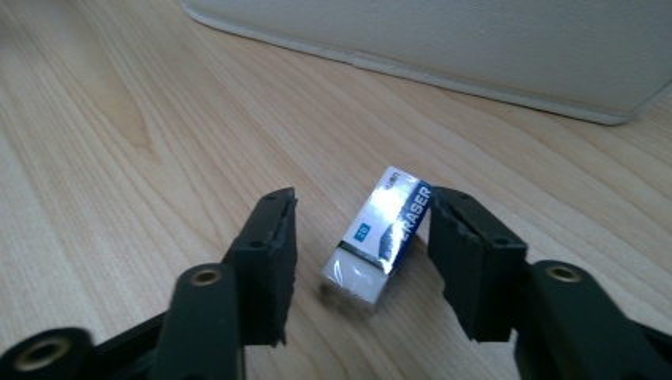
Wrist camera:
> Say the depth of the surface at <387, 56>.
approximately 6 inches
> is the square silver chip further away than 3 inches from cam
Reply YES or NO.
I don't see a square silver chip.
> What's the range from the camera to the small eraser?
approximately 4 inches
